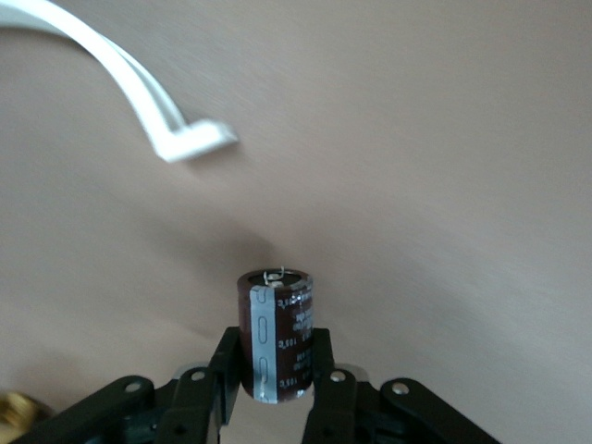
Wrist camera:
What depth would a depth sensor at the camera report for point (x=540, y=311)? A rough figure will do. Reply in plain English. Roughly 18 cm from the viewpoint.
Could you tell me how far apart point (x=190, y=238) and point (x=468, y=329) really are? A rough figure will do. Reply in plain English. Just about 15 cm.
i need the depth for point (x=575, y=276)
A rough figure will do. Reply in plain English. Roughly 18 cm from the viewpoint.
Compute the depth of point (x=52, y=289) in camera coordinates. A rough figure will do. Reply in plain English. That's 17 cm.
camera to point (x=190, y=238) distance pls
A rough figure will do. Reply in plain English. It's about 17 cm away.
